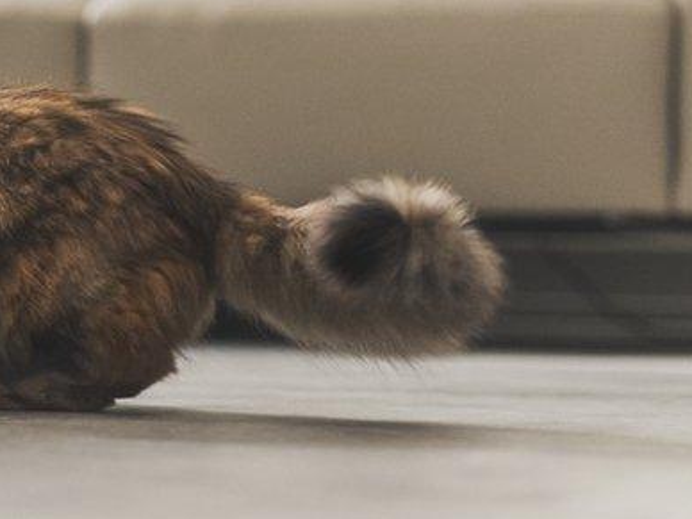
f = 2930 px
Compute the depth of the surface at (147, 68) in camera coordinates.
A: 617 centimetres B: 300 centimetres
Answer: B
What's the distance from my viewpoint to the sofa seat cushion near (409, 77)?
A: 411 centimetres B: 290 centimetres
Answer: B
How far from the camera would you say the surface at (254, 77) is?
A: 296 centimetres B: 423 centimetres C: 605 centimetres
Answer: A
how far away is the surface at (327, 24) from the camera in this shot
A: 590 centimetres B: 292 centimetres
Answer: B
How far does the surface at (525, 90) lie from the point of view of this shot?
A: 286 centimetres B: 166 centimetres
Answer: A
